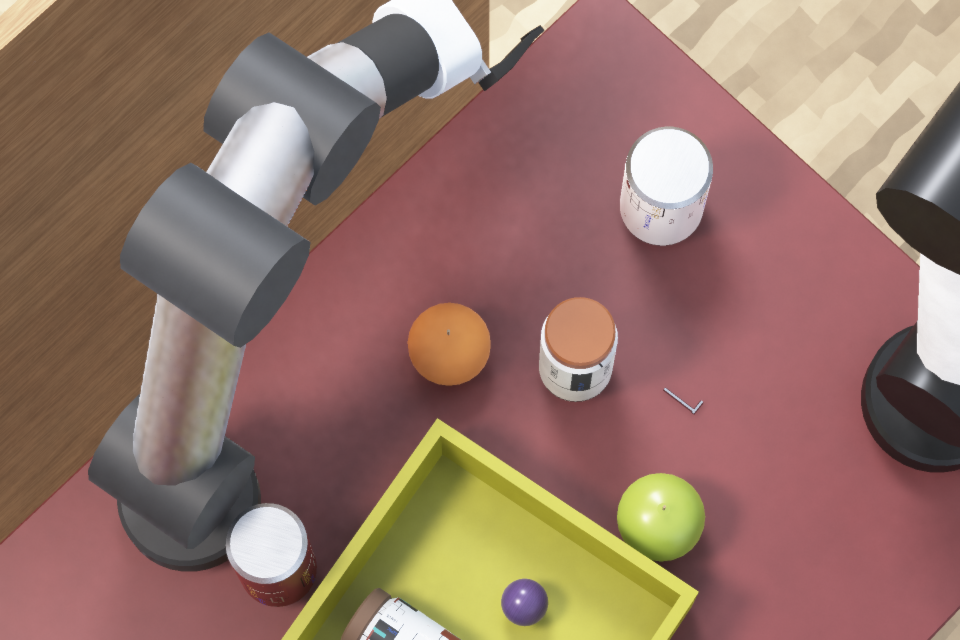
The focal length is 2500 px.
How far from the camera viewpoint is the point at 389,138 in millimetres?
2717

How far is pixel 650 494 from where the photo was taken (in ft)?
6.83

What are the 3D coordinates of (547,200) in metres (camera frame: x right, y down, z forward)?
(0.060, -0.106, 2.222)

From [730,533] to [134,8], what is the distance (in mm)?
672

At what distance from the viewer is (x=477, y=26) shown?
8.738ft

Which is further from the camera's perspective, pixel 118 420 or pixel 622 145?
pixel 622 145

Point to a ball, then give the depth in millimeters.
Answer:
[524,602], 2081 millimeters

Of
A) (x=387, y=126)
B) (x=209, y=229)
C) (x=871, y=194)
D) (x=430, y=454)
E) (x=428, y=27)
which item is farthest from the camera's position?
(x=871, y=194)

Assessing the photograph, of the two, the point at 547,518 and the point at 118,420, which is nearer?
the point at 118,420

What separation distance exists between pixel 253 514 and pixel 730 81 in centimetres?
115.7

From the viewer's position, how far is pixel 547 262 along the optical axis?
220.6cm

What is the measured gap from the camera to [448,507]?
2143mm

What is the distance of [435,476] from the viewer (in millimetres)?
2151

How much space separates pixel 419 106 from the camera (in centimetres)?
271.5

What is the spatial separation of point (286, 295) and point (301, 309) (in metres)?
0.40

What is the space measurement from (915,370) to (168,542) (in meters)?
0.64

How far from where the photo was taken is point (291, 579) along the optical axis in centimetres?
202.7

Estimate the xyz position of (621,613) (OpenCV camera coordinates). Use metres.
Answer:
(0.120, 0.248, 2.118)
